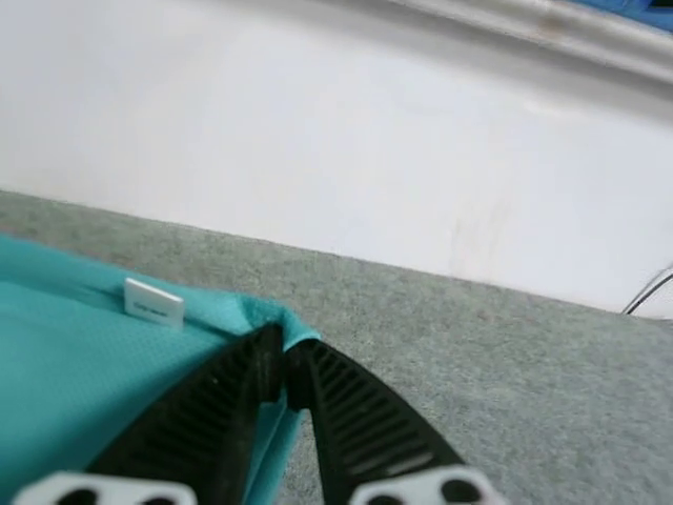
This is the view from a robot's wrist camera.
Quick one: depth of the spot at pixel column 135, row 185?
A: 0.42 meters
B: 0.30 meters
A
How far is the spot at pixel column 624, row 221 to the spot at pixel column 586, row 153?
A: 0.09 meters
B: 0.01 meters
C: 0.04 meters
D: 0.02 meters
A
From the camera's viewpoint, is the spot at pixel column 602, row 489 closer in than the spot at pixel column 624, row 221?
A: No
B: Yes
B
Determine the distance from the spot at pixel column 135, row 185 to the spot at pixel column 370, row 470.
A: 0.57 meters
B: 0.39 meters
B
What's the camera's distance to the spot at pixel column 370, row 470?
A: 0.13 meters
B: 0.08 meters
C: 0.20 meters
B
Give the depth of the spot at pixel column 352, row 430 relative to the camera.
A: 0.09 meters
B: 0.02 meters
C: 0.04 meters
A
